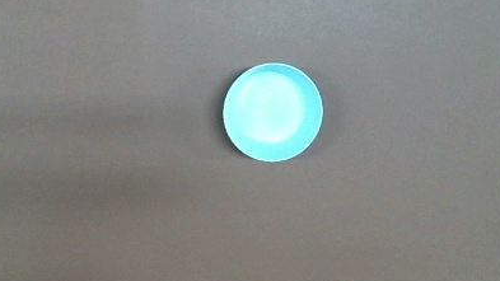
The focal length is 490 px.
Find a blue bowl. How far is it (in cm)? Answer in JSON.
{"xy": [271, 107], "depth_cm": 62.2}
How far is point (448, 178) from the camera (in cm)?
65.8
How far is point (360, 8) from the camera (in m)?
0.621
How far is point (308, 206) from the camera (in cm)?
66.1
